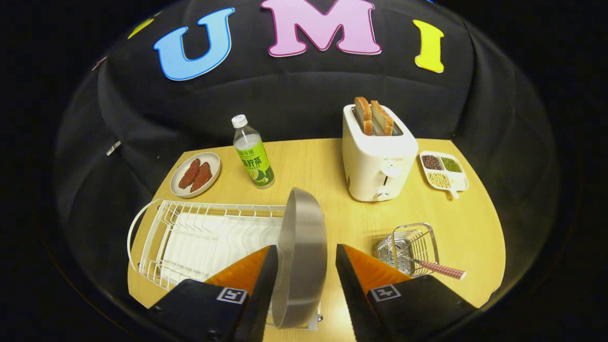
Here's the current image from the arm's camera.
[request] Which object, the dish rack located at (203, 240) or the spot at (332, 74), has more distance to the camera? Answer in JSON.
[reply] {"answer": "spot at (332, 74)"}
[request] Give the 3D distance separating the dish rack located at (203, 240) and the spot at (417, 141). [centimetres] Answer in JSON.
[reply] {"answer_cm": 73.4}
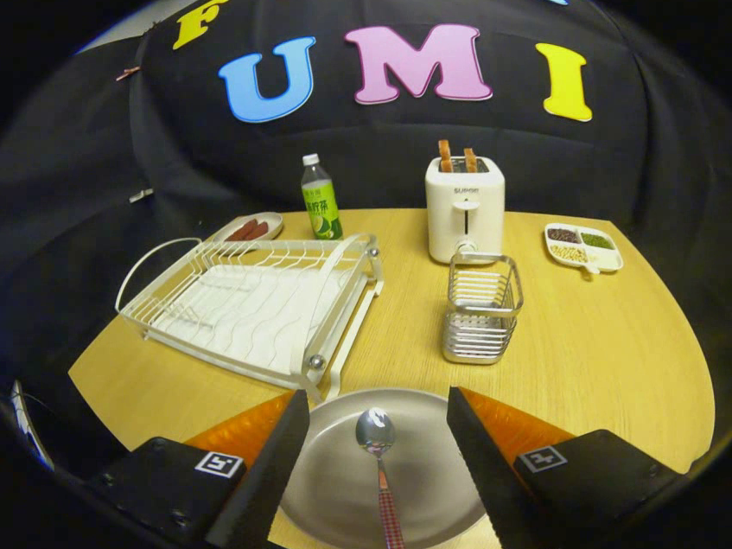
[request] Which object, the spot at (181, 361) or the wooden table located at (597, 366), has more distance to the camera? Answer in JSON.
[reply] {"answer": "spot at (181, 361)"}
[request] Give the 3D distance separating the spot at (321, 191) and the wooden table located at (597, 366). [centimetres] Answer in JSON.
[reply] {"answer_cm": 53.0}
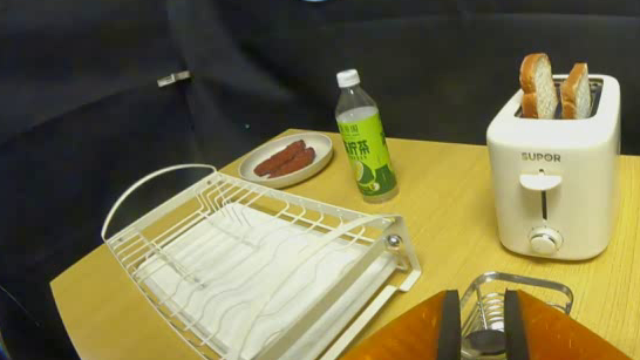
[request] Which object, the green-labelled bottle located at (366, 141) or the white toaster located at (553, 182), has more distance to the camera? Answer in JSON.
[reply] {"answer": "green-labelled bottle"}
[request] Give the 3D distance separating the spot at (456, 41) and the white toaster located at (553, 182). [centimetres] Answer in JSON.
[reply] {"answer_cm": 43.2}
